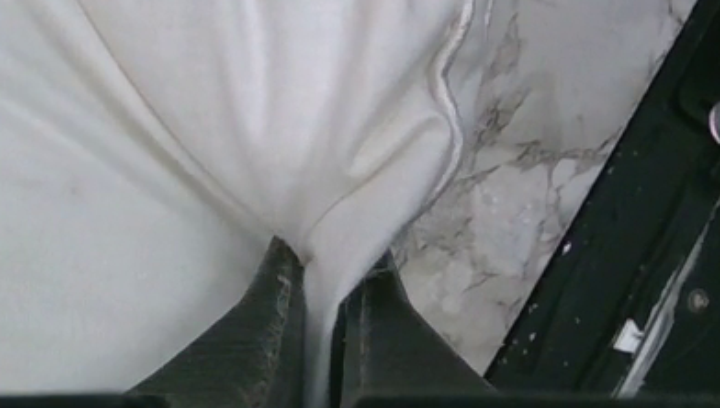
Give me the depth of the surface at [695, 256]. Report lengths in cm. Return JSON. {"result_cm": 41.4}
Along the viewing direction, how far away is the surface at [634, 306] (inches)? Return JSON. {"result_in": 16.0}
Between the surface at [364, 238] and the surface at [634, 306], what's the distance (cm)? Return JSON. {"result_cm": 32.1}
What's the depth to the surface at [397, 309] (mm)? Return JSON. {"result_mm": 107}
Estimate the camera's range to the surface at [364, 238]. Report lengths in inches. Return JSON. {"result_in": 4.8}
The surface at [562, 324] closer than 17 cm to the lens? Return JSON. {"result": false}
